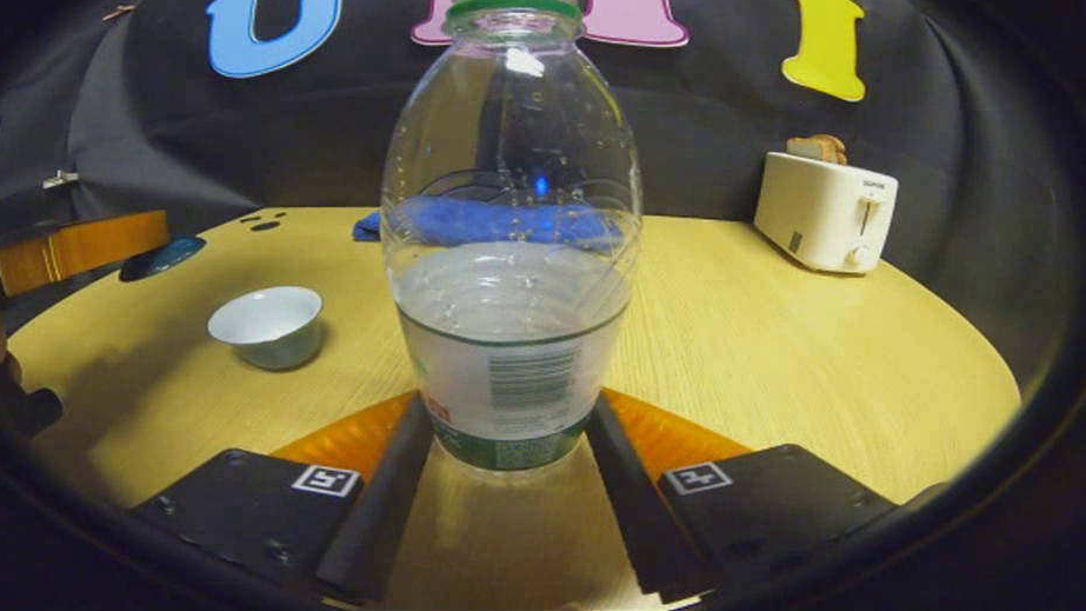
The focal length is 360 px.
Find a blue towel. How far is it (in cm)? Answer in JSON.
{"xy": [451, 220], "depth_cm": 7.6}
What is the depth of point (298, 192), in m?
0.611
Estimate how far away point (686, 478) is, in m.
0.068
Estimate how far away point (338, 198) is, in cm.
65.1
